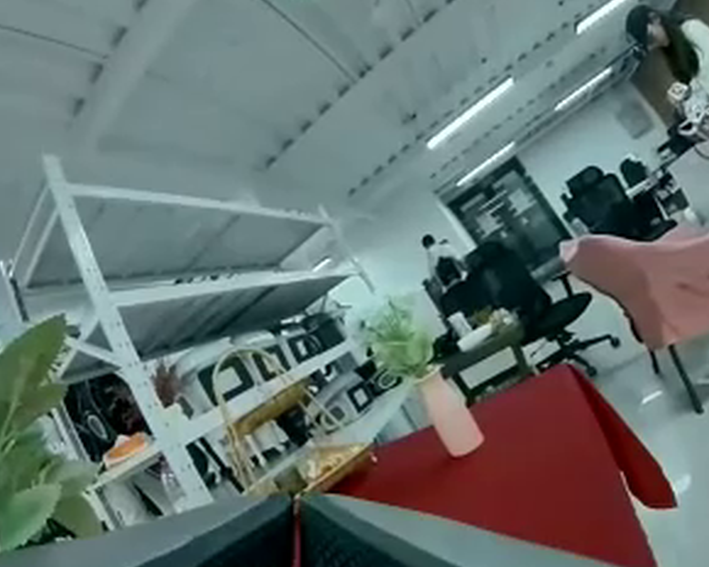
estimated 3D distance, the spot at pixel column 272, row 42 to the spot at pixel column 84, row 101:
1.24 m
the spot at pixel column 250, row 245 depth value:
2.21 m
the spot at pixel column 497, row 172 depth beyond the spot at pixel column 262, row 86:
3.22 m
